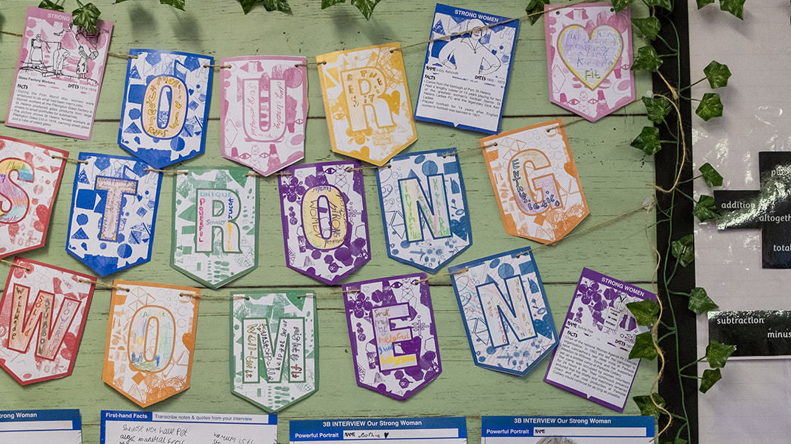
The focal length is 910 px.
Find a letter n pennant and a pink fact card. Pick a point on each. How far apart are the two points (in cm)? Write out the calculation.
Letter n pennant: pixel (504, 311), depth ≈ 153.3 cm
Pink fact card: pixel (59, 75), depth ≈ 153.7 cm
Offset in the image plane ≈ 84.8 cm
Depth offset = 153.7 - 153.3 = 0.4 cm
Total distance = √(offset in the image plane² + depth offset²) = √(84.8² + 0.4²) = 84.8 cm
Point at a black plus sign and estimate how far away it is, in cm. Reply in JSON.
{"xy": [781, 209], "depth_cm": 154.6}
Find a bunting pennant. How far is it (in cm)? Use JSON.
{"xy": [392, 334], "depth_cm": 153.5}
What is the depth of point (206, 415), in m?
1.535
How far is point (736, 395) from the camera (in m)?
1.548
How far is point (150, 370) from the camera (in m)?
1.531
